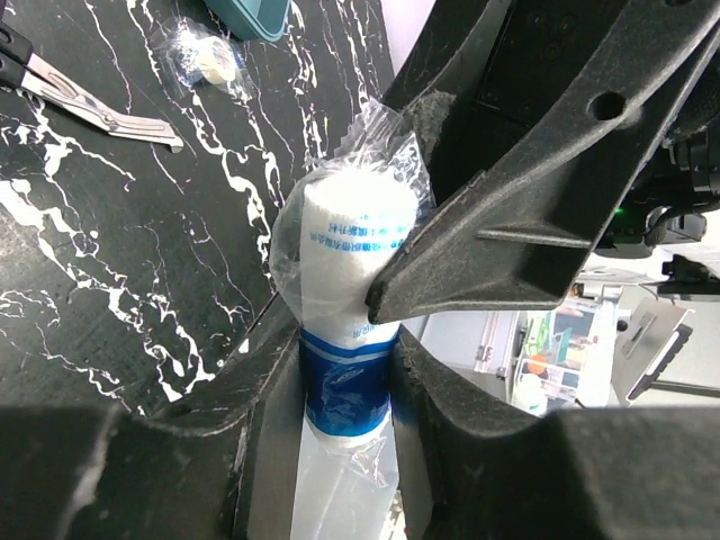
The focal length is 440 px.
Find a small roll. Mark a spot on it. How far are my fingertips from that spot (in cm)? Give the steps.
Where the fingertips would meet: at (346, 329), depth ≈ 14.9 cm
Small roll: at (216, 59), depth ≈ 29.6 cm
Ahead = object depth − fingertip depth = 29.6 − 14.9 = 14.7 cm
Right of the fingertips ≈ -9.0 cm
Down from the fingertips ≈ -16.4 cm
Straight-line distance = √(ahead² + right² + down²) = √(14.7² + (-9.0)² + (-16.4)²) = 23.8 cm
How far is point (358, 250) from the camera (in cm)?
10.1
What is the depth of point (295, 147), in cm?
42.1
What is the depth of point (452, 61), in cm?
13.5
